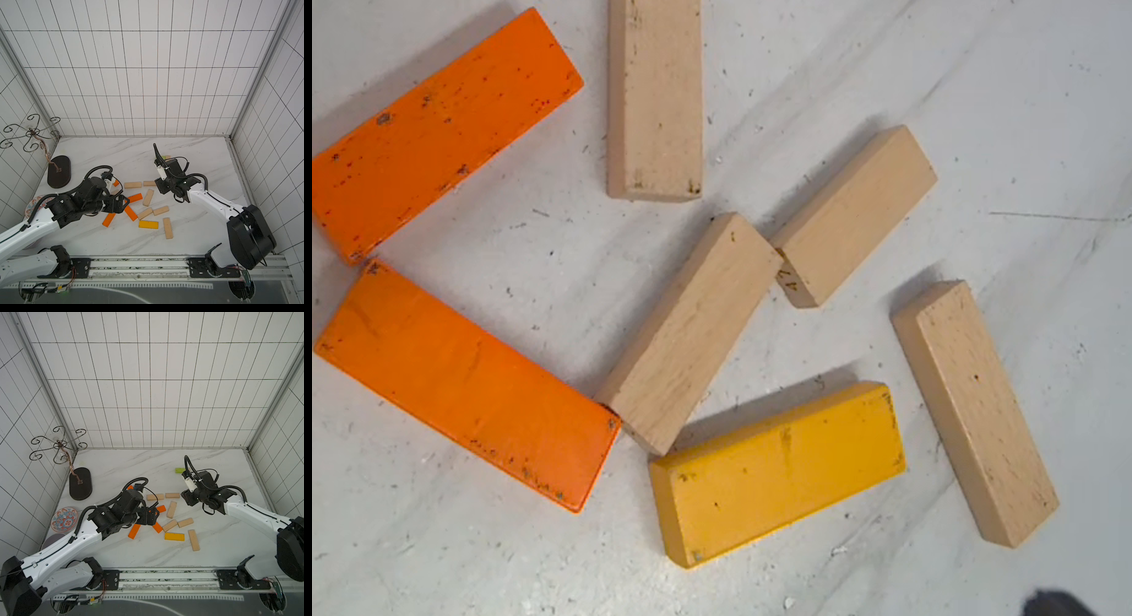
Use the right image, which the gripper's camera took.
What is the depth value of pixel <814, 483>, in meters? 0.294 meters
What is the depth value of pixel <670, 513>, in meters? 0.271 meters
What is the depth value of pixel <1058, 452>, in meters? 0.379 meters
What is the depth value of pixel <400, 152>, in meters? 0.222 meters
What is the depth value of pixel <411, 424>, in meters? 0.238 meters
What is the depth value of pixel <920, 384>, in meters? 0.337 meters
